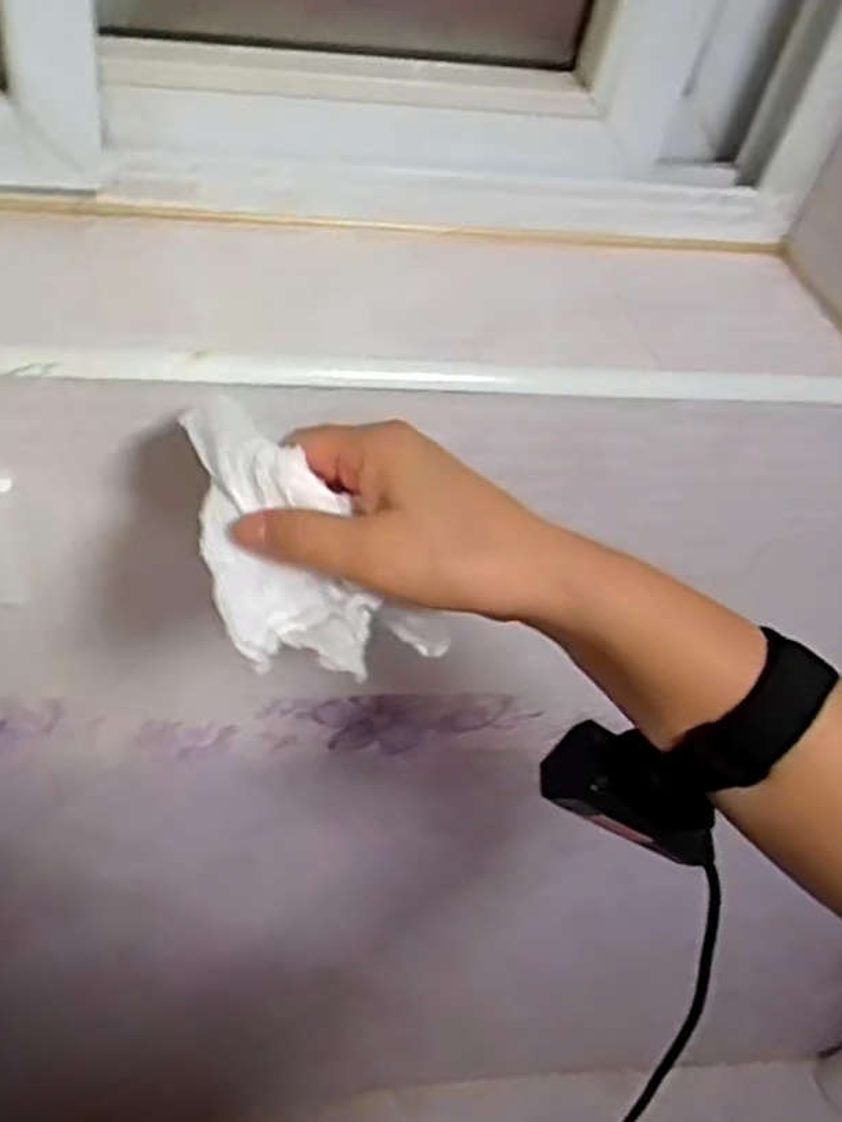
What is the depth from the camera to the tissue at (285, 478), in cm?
36.4
